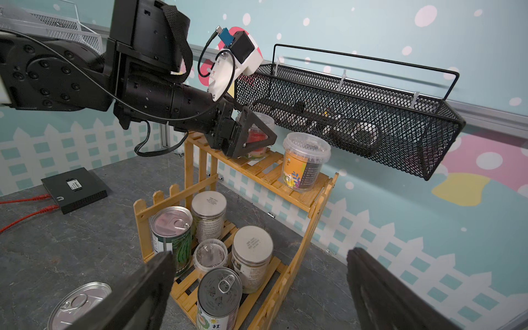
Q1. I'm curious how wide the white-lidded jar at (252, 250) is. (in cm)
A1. A grasp on the white-lidded jar at (252, 250) requires a jaw opening of about 7.5 centimeters.

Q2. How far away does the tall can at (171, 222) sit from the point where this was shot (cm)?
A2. The tall can at (171, 222) appears at a camera distance of 36.5 centimeters.

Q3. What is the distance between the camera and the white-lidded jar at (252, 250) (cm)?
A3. Seen from the camera, the white-lidded jar at (252, 250) lies at a depth of 36.9 centimeters.

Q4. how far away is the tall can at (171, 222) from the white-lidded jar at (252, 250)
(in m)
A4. The actual distance between the white-lidded jar at (252, 250) and the tall can at (171, 222) is close to 0.168 meters.

